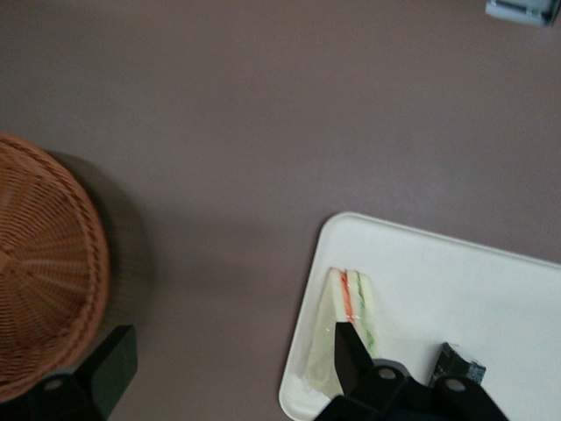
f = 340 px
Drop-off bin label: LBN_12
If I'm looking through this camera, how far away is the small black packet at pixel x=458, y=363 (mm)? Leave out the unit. 382
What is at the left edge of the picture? A round brown wicker basket is at the left edge.
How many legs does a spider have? A spider has eight legs.
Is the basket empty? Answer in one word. Yes
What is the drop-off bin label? The drop-off bin label is LBN_12.
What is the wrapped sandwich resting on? The wrapped sandwich is resting on a white tray.
